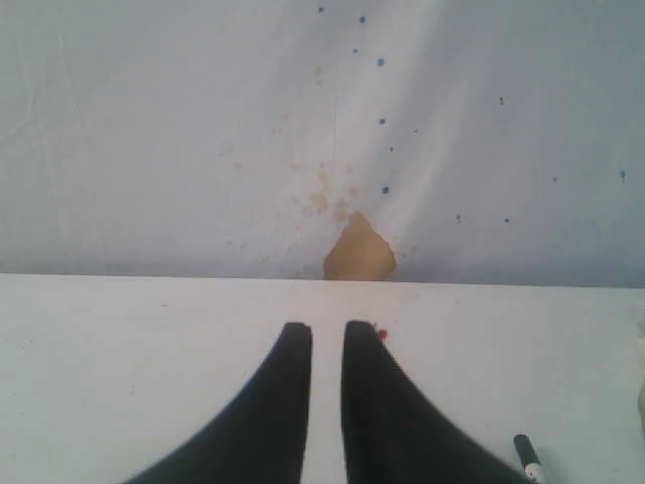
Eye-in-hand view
### The surface at x=58, y=198 — depth in centimetres?
around 80.8 centimeters

### Along the viewing direction, how far away is the surface at x=32, y=318 in centimetres?
around 66.9 centimeters

### What's the distance to the surface at x=182, y=304 from the camera position in centimetres?
around 70.6 centimeters

### Depth reading at the surface at x=572, y=128 in centimetres?
around 72.7 centimeters

### Range to the surface at x=255, y=342 in centimetres?
around 60.3 centimeters

### Please report the distance between the lens and the surface at x=247, y=284. Give it in centimetres.
around 77.3 centimeters

